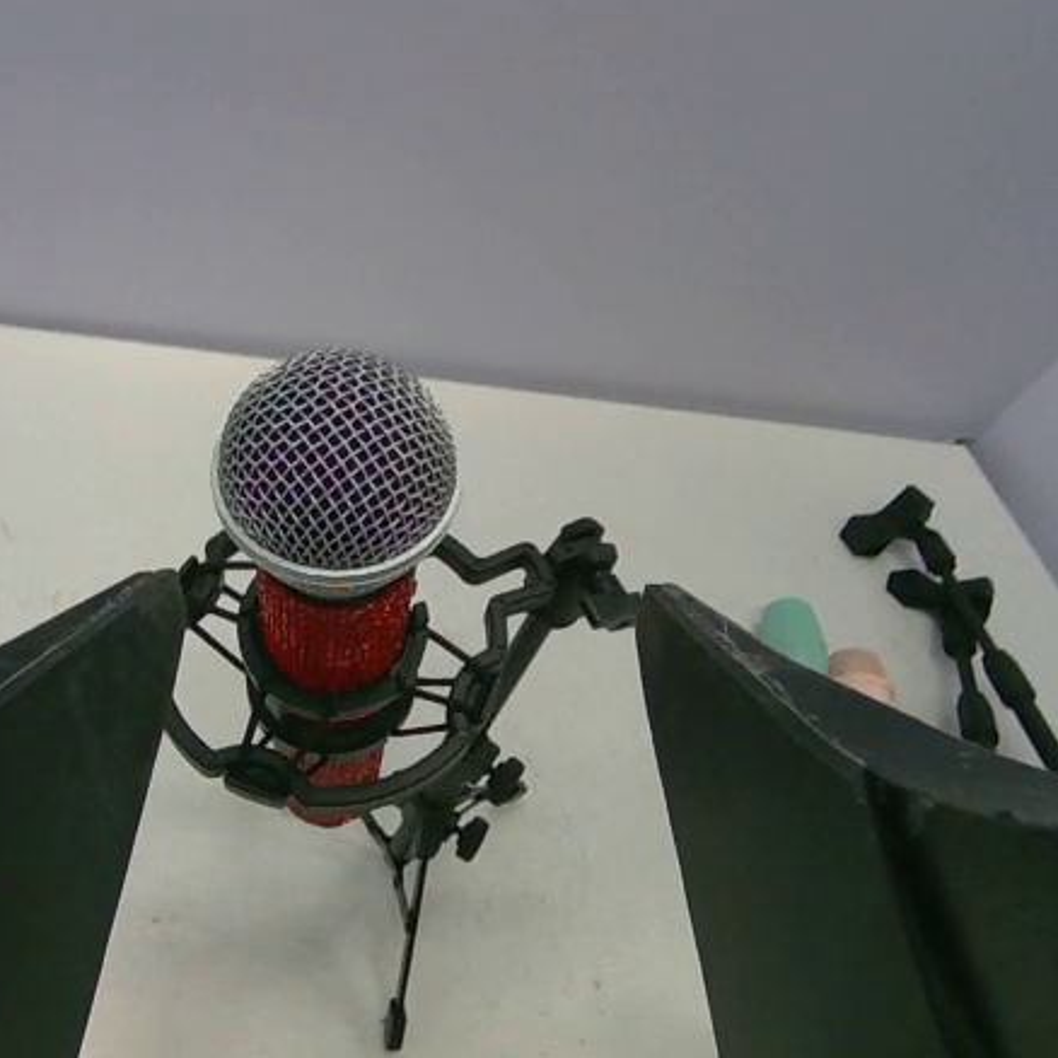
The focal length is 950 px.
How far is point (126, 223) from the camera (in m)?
0.665
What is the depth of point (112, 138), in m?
0.613
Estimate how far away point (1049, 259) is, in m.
0.830
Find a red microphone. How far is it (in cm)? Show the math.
Location: (336, 464)
Edge pixels: (244, 553), (456, 477)
Apparent span = √((456 − 244)² + (553 − 477)²) = 225 px
True span ≈ 4.7 cm
Distance = focal length × true span ÷ apparent span = 950 × 4.7 ÷ 225 = 19.8 cm
